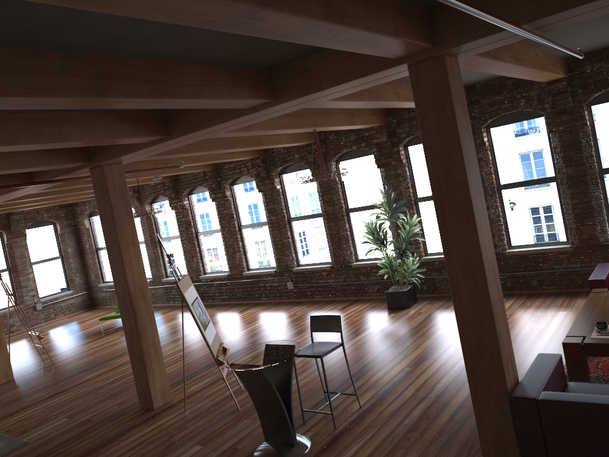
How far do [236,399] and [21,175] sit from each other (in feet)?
13.5

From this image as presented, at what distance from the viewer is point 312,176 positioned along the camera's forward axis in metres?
7.45

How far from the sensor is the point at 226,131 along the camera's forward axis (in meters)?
5.64

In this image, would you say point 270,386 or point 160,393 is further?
point 160,393

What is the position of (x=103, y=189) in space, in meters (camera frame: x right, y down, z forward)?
(-2.46, -0.48, 6.53)

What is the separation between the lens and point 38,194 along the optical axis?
33.7ft

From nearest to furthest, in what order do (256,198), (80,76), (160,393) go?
1. (80,76)
2. (160,393)
3. (256,198)

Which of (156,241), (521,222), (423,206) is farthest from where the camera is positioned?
(156,241)

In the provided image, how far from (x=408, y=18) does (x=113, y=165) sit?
446 cm

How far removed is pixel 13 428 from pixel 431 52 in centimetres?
692

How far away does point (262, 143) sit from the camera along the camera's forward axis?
29.0 ft

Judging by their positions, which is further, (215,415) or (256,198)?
(256,198)

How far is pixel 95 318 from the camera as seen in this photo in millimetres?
14229

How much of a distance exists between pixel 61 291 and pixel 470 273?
14.3m

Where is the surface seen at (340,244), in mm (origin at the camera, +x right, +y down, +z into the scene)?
(693, 302, 10434)

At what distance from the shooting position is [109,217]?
656 cm

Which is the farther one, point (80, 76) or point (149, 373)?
point (149, 373)

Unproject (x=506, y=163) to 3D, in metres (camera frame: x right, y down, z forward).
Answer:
(3.22, -1.03, 8.49)

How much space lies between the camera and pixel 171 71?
3.68m

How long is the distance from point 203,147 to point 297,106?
3.24 metres

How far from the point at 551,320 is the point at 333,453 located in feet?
12.4

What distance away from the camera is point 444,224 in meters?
4.02

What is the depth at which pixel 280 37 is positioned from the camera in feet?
8.83
